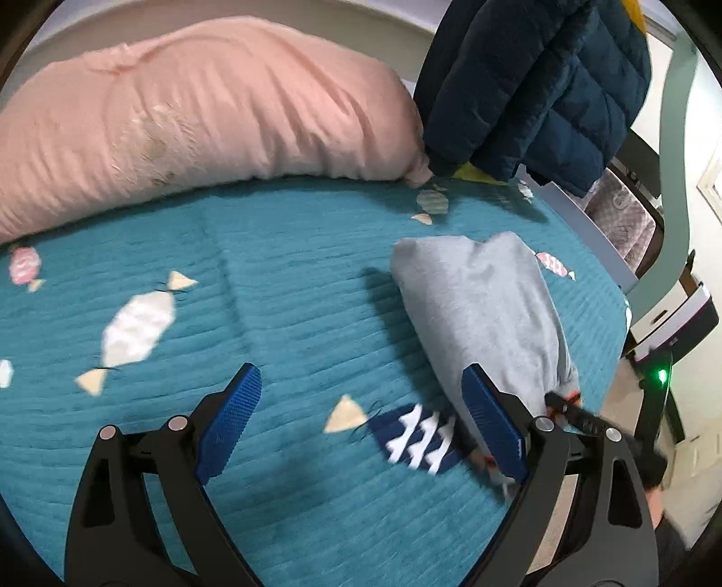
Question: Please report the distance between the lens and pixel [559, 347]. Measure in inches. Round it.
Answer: 11 inches

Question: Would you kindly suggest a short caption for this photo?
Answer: Grippers at work over a bed

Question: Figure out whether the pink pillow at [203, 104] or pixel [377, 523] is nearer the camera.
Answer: pixel [377, 523]

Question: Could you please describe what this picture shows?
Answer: A two-fingered gripper reaches over a teal bedspread with a candy pattern, where a grey garment lies near a pink pillow and a dark puffy jacket, while another gripper is visible at the right.

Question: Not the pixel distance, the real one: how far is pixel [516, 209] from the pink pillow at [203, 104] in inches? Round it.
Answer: 28 inches

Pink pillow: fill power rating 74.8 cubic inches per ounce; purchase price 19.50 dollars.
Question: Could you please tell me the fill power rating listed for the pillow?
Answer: 74.8 cubic inches per ounce

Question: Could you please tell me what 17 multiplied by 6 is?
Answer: 102

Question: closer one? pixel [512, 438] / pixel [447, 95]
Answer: pixel [512, 438]

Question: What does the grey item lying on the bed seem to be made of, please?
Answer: Soft fabric

